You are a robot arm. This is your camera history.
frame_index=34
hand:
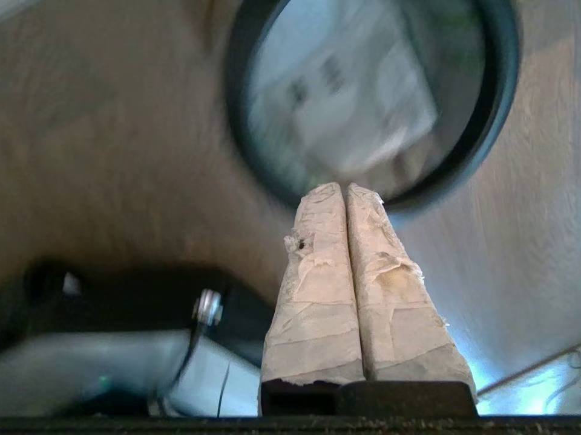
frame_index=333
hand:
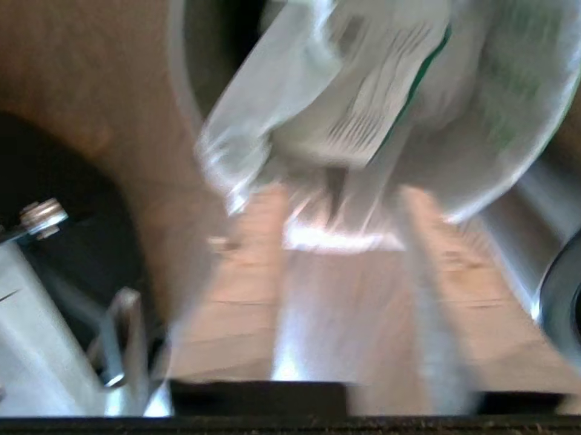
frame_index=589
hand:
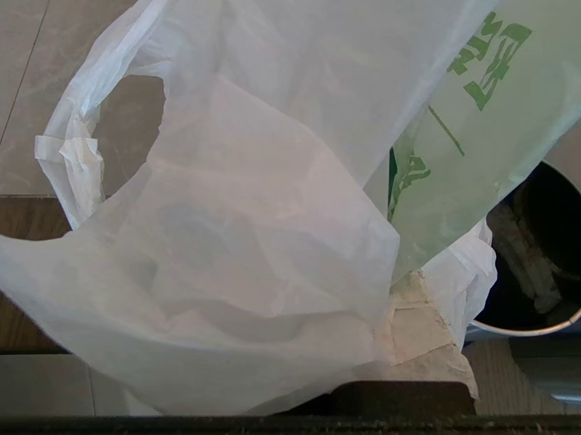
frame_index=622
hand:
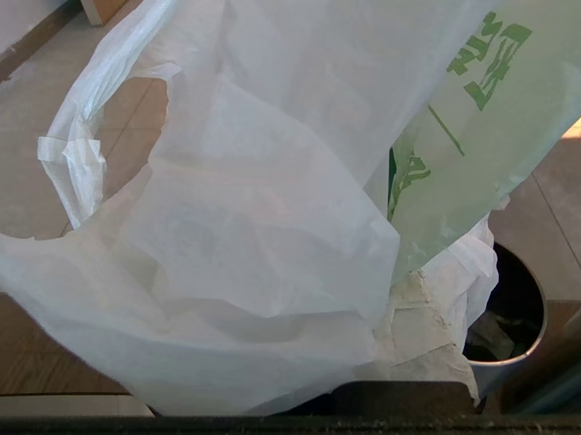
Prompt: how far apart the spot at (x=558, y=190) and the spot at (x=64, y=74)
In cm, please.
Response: 176.1 cm

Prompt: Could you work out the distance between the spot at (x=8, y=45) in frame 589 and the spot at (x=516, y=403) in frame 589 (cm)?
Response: 123.9 cm

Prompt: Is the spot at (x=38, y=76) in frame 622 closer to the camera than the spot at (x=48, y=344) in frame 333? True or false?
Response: false

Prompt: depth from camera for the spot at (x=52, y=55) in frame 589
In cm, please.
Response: 87.9 cm

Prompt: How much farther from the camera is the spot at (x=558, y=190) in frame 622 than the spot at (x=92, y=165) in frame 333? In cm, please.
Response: 43.2 cm

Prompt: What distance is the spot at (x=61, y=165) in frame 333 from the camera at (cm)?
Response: 50.0 cm

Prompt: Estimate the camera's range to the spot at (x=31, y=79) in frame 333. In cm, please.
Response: 50.0 cm

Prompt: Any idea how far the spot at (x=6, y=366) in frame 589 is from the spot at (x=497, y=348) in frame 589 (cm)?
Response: 66.7 cm

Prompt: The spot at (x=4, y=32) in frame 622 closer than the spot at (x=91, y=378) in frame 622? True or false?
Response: false

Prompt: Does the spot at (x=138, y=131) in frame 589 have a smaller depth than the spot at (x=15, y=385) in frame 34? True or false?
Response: false

